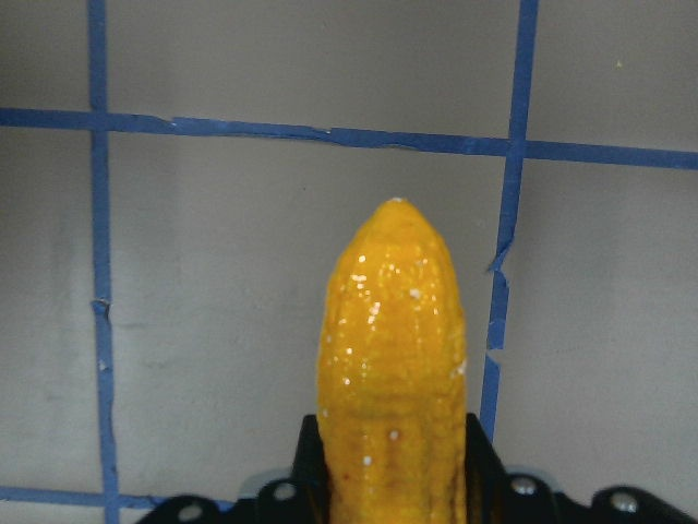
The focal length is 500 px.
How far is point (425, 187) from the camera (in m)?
0.301
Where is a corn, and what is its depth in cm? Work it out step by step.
Location: (393, 349)
Opposite edges: (319, 361), (466, 361)
Size in pixels = 466 - 319 = 147 px
True size ~ 3.9 cm
Distance = focal length * true size / size in pixels = 500 * 3.9 / 147 = 13.3 cm
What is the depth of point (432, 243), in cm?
13.7
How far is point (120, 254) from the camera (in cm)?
30.7
